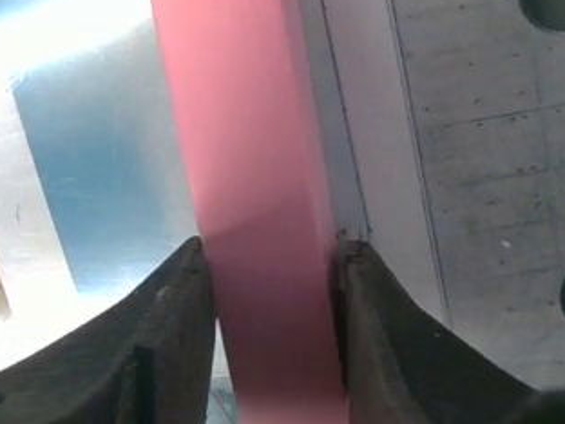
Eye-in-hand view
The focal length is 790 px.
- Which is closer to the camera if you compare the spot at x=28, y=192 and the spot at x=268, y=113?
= spot at x=268, y=113
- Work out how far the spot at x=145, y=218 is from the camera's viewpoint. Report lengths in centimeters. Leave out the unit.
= 16
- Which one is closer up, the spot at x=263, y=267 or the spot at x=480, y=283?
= spot at x=263, y=267
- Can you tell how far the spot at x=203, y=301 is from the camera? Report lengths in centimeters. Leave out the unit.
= 12
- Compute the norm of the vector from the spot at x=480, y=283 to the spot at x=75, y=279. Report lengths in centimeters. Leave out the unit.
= 8
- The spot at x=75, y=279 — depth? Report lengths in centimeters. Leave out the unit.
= 16
